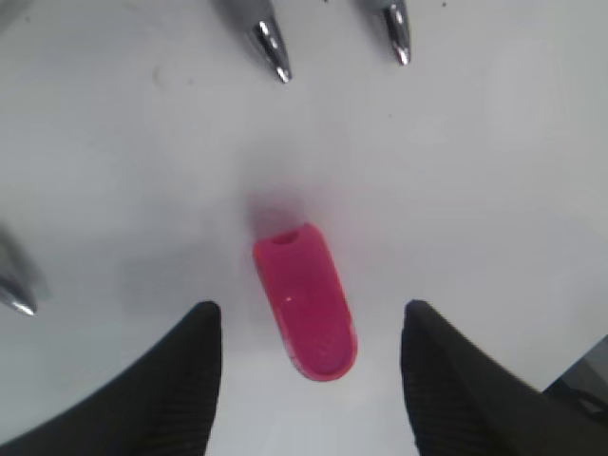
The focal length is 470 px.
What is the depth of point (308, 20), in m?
0.13
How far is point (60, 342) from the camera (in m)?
0.14
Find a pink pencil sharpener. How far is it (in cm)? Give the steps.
Position in the image: (306, 299)
Edge pixels: (283, 232), (335, 379)
Span in pixels = √((335 - 283)² + (379 - 232)²) = 156 px
Real span ≈ 4.2 cm
Distance = focal length × real span / span in pixels = 470 × 4.2 / 156 = 12.7 cm
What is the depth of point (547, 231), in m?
0.17
